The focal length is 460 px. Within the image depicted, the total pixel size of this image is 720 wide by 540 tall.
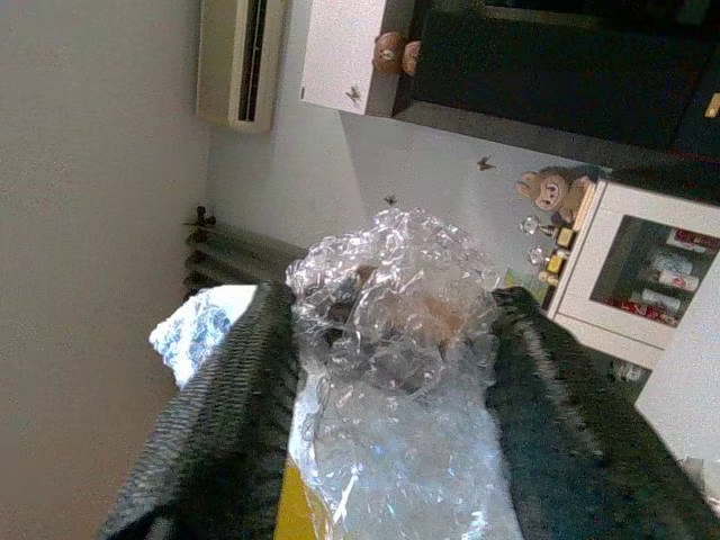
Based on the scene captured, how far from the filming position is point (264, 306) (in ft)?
0.281

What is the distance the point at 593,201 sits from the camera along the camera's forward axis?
3.390 feet

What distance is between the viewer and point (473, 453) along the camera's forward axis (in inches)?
3.38

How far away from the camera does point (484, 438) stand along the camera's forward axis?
0.085 m

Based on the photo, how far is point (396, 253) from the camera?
96 millimetres

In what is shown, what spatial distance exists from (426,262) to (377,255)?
1.1 centimetres

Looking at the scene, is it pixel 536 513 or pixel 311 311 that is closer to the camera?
pixel 536 513

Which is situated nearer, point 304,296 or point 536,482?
point 536,482

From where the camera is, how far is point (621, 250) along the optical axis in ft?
3.392

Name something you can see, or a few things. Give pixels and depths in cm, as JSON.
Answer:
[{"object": "bubble wrap", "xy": [395, 305], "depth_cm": 8.8}]

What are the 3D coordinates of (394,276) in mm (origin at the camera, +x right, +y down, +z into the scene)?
(7, 2, 91)

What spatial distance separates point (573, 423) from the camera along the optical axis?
61mm

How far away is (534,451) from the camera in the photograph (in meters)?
0.070

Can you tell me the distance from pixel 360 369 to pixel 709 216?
3.658 ft

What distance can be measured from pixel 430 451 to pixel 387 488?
13 millimetres

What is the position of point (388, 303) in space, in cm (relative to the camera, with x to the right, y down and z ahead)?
(0.6, 0.7, 8.8)

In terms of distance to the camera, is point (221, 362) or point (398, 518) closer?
point (221, 362)

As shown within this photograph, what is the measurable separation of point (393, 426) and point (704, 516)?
5.0 centimetres
